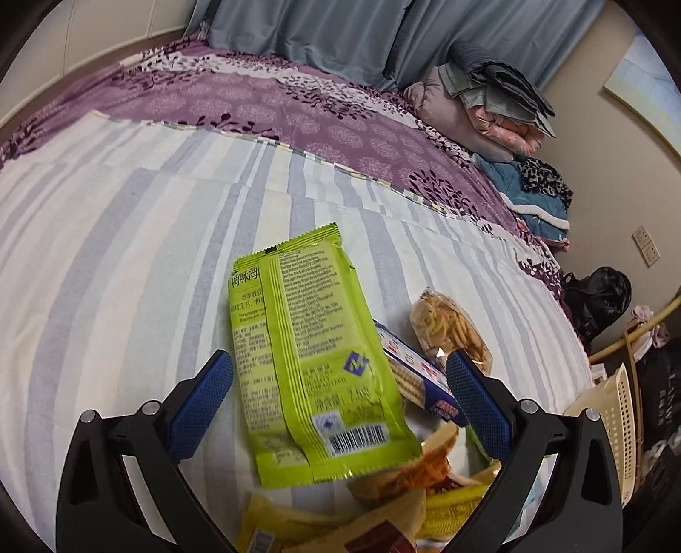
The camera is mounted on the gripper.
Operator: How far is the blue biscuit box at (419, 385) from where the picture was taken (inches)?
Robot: About 6.0 in
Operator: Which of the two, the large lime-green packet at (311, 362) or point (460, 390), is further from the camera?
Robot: The large lime-green packet at (311, 362)
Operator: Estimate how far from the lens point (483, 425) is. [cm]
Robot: About 6.8 cm
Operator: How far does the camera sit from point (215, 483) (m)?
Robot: About 0.101 m
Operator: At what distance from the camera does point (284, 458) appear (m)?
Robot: About 0.107 m
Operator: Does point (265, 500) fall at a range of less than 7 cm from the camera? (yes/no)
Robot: No
